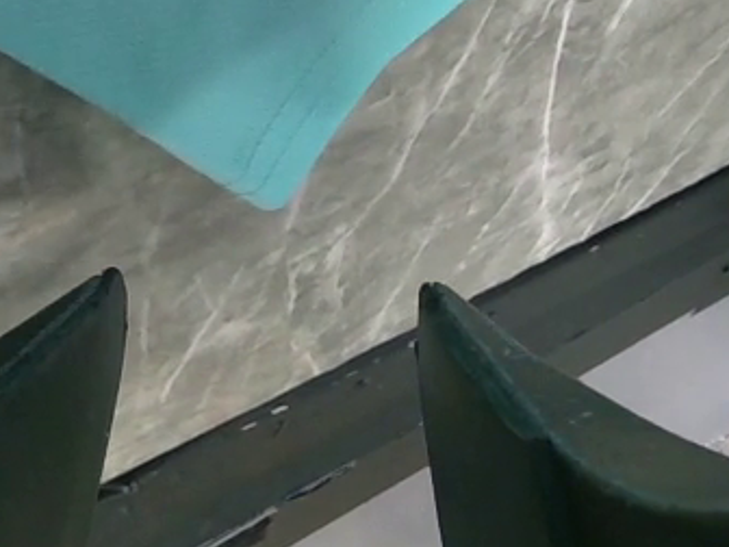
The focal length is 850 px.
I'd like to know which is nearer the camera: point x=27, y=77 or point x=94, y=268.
Point x=27, y=77
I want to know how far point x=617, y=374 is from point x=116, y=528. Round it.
11 inches
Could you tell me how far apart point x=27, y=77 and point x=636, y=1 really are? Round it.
6 inches
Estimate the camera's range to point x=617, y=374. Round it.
18 inches
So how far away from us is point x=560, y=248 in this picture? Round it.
12 inches
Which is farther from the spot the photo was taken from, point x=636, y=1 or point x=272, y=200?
Point x=636, y=1
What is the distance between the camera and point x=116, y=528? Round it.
11 inches
